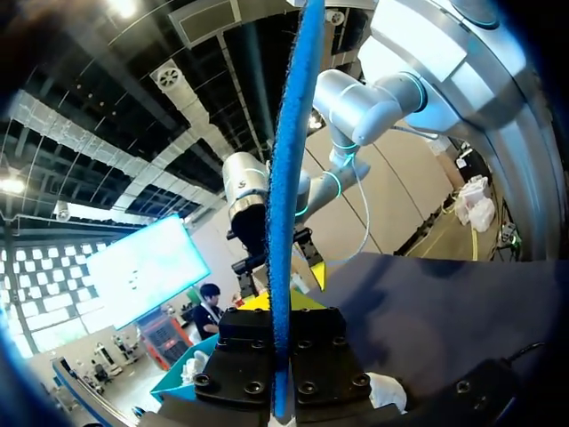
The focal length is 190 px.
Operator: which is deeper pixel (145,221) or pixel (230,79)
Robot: Pixel (145,221)
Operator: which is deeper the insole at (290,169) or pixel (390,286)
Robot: Pixel (390,286)
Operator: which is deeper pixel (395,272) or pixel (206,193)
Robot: Pixel (206,193)
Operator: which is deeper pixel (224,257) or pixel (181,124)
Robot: Pixel (181,124)
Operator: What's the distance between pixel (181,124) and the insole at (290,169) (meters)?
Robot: About 5.7 meters
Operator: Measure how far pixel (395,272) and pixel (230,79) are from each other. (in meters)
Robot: About 5.5 meters
